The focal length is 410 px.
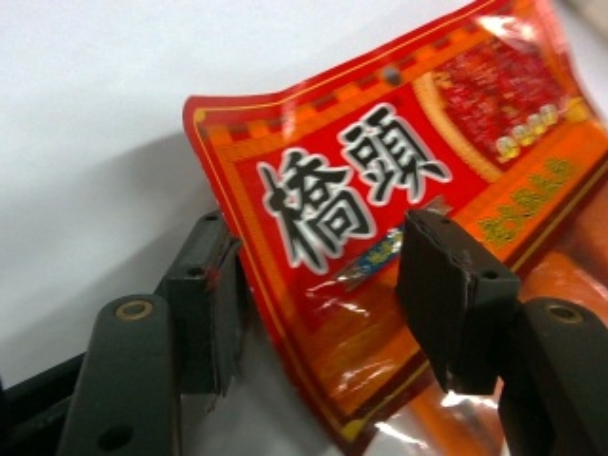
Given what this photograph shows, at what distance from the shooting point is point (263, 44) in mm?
145

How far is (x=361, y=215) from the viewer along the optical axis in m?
0.115

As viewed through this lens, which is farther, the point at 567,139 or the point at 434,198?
the point at 567,139

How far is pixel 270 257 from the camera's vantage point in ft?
0.306

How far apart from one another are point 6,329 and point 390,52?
0.138 meters

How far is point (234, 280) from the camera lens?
0.084m

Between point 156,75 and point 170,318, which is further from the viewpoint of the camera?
point 156,75

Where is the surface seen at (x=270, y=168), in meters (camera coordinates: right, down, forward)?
(-0.009, -0.016, 0.110)

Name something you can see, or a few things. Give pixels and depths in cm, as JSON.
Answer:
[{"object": "red packet", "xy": [415, 171], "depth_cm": 12.7}]

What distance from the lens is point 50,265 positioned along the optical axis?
0.298ft

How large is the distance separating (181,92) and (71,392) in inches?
3.58

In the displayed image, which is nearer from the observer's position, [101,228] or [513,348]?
[513,348]

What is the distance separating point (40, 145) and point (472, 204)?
0.410 ft

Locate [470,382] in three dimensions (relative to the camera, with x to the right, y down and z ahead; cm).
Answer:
(3.1, 2.9, 7.8)

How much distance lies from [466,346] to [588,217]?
9.5 cm

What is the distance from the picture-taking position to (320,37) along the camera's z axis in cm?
15.7

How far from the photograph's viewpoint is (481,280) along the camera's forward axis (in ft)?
0.232

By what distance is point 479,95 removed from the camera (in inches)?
5.96
